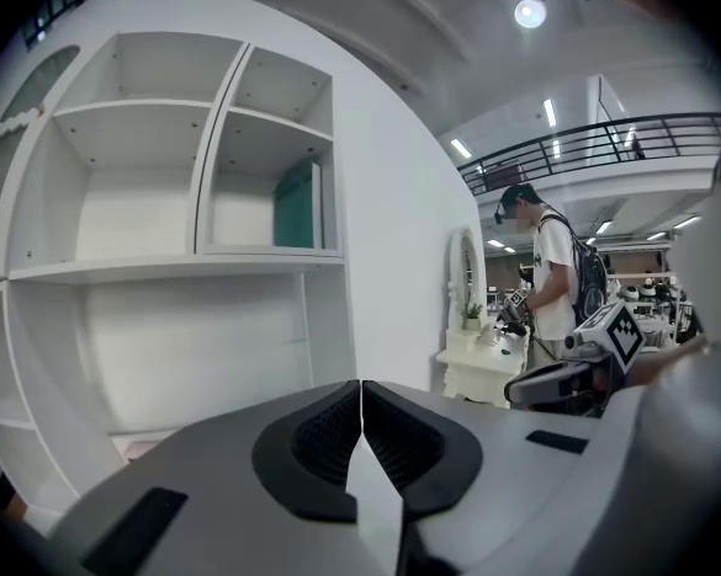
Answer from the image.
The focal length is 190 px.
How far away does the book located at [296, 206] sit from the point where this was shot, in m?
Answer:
~0.462 meters.
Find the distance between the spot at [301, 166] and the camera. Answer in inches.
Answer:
~17.6 inches.
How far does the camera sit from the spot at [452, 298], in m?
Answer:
~1.140 meters.
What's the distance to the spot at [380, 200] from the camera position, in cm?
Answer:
~81.9 centimeters.
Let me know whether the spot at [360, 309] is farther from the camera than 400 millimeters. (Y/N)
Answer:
Y.
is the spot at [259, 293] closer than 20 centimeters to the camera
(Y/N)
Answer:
N.
